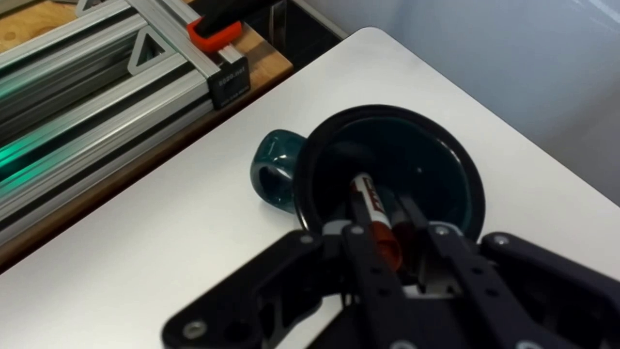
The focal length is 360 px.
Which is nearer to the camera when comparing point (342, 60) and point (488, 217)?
point (488, 217)

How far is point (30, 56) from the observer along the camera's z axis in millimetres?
263

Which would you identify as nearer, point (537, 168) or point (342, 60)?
point (537, 168)

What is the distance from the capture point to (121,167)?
270 mm

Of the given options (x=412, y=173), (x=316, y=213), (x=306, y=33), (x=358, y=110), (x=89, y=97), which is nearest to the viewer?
(x=316, y=213)

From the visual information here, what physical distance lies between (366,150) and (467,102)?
0.156 meters

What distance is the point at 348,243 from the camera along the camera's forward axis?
120 mm

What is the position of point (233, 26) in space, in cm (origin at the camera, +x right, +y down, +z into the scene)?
(-6.3, -11.9, 28.2)

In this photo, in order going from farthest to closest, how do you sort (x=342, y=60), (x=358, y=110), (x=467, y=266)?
(x=342, y=60)
(x=358, y=110)
(x=467, y=266)

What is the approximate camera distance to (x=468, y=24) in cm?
91.0

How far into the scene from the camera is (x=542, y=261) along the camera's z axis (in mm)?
108

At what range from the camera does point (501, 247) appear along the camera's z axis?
0.115 metres

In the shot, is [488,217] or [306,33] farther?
[306,33]

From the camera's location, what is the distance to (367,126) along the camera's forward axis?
21.5cm

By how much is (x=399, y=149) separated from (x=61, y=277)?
24.2 cm

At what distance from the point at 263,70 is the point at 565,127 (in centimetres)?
85.6

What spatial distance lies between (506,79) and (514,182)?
2.435ft

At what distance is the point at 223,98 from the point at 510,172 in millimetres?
250

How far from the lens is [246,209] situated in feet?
0.895

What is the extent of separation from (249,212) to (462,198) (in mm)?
151

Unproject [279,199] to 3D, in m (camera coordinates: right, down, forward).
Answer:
(-0.023, 0.017, 0.254)

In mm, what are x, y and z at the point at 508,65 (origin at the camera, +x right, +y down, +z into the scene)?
(490, -276, 889)

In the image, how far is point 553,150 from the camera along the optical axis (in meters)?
0.925
